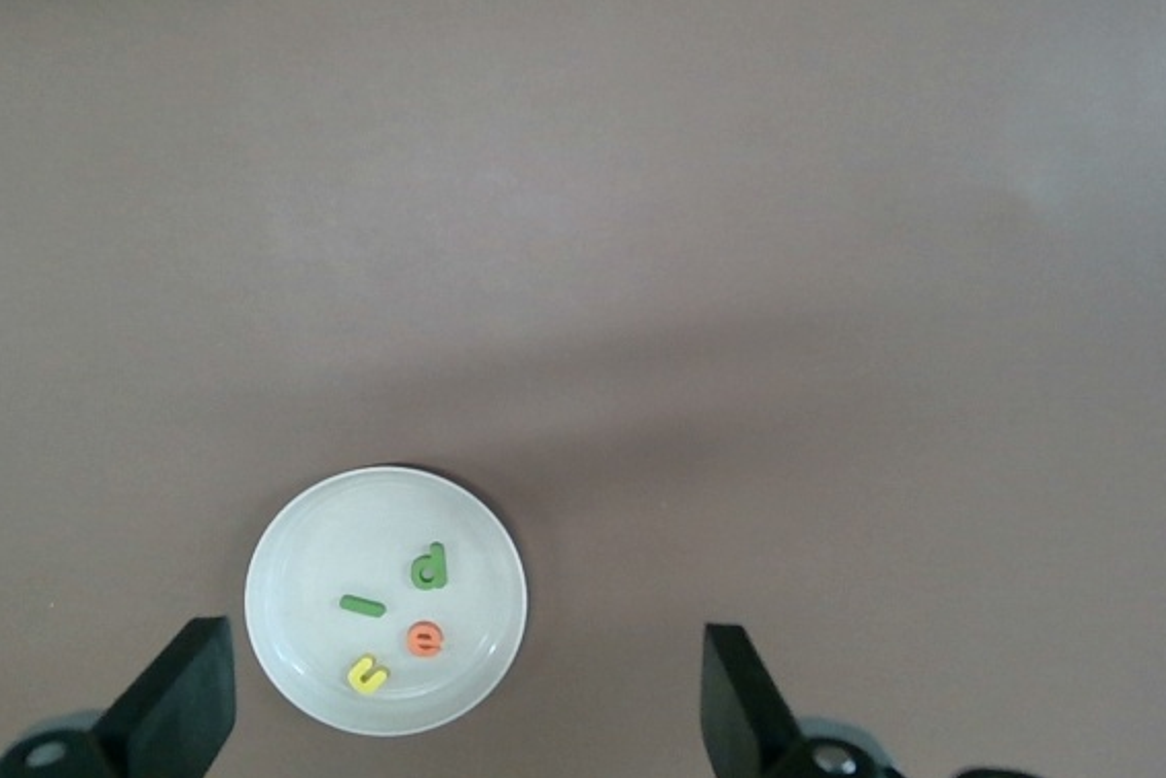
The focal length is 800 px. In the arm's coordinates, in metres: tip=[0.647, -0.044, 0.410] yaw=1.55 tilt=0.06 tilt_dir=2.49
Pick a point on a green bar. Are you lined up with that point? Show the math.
Green bar: pixel (354, 604)
Spot straight below the gripper: (488, 391)
Error right in the image ≈ -0.100 m
Error up in the image ≈ -0.153 m
Image right, in the arm's axes = (cos(yaw), sin(yaw)) = (cos(1.55), sin(1.55)) = (0.021, 1.000)
Image up, in the arm's axes = (-sin(yaw), cos(yaw)) = (-1.000, 0.021)
Move = error right × image right + error up × image up = -0.100 × (0.021, 1.000) + (-0.153) × (-1.000, 0.021) = (0.151, -0.103) m
New position = tip + move = (0.647, -0.044) + (0.151, -0.103) = (0.798, -0.147) m
Distance to move = √(0.151² + (-0.103)²) = 0.183 m
Lined up (within 0.02 m)? 0.183 ≥ 0.02, so no
